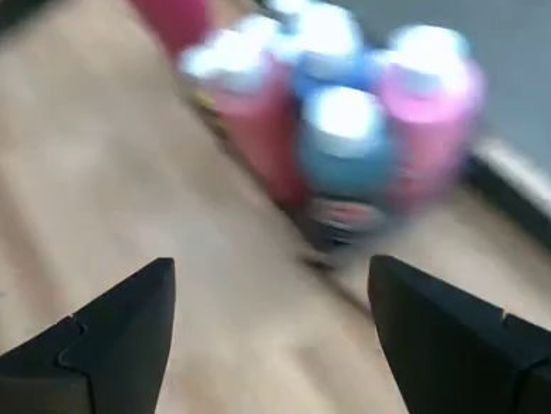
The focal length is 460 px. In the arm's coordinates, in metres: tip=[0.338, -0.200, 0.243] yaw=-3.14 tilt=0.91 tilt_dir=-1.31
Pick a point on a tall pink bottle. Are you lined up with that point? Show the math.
Tall pink bottle: pixel (431, 84)
Going straight down, the gripper lands at: (368, 391)
Error right in the picture ≈ 0.058 m
Error up in the picture ≈ 0.121 m
Picture right, in the arm's axes = (cos(yaw), sin(yaw)) = (cos(-3.14), sin(-3.14)) = (-1.000, -0.002)
Picture up, in the arm's axes = (-sin(yaw), cos(yaw)) = (0.002, -1.000)
Move = error right · picture right + error up · picture up = 0.058 · (-1.000, -0.002) + 0.121 · (0.002, -1.000) = (-0.058, -0.121) m
New position = tip + move = (0.338, -0.200) + (-0.058, -0.121) = (0.280, -0.321) m
Length of the move = √((-0.058)² + (-0.121)²) = 0.134 m
Lined up (within 0.02 m)? 0.134 ≥ 0.02, so no
